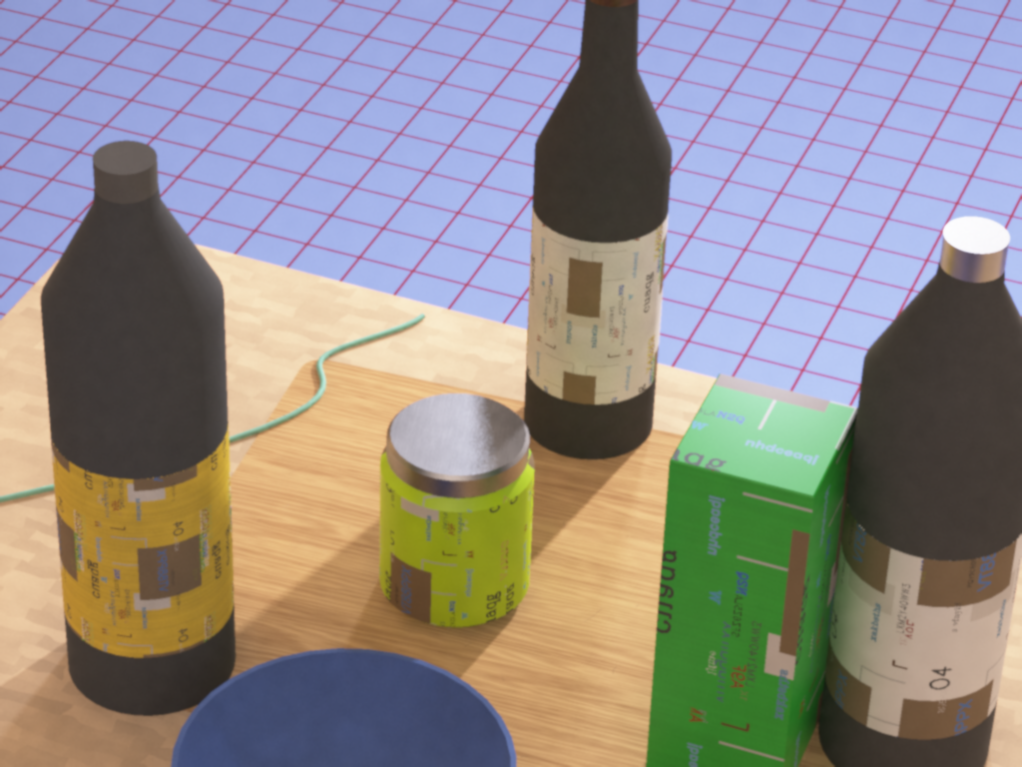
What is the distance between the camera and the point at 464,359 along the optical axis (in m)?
1.810

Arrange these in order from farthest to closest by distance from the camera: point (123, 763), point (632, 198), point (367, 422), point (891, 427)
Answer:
point (367, 422) > point (632, 198) > point (123, 763) > point (891, 427)

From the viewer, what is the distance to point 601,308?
5.479ft

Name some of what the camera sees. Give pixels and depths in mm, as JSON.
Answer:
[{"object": "bottle", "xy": [140, 448], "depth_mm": 1446}, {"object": "box", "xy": [749, 577], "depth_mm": 1429}]

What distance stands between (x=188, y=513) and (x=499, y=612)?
0.207 m

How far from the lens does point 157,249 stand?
140.9cm

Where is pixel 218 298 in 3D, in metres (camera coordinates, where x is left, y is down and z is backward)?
(0.140, -0.041, -1.441)

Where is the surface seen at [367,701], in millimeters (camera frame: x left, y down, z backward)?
(73, 162, -1529)

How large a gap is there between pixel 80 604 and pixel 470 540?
0.205 m

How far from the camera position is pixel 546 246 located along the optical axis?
166.3 cm

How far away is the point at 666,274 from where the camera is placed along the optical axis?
3075mm

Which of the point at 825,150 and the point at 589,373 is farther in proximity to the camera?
the point at 825,150

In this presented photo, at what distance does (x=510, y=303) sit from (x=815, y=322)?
307mm

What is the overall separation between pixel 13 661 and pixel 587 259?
1.242 feet

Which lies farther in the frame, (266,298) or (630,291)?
(266,298)

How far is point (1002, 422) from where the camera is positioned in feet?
4.534

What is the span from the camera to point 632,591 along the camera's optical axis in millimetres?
1640

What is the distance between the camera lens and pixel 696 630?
57.47 inches
